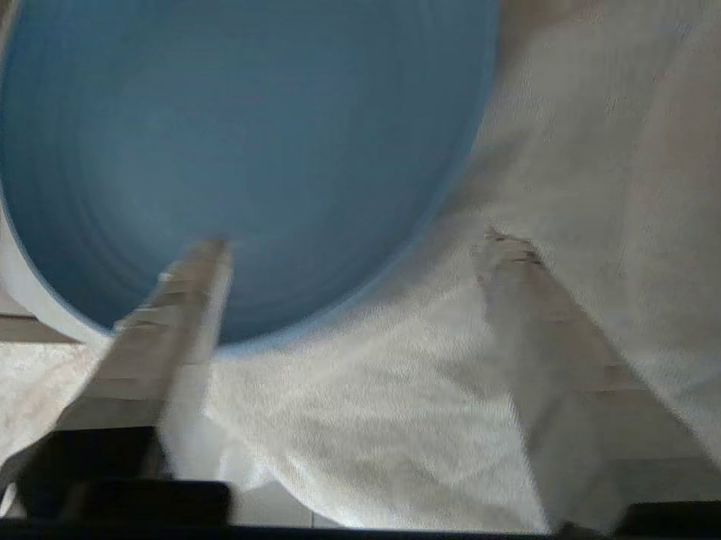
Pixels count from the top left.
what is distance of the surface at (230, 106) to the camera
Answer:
17.2 centimeters
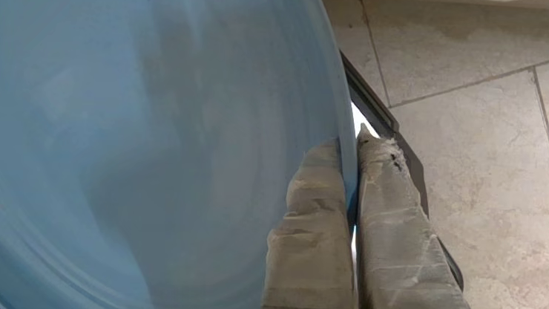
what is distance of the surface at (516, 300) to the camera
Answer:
59.3 centimeters
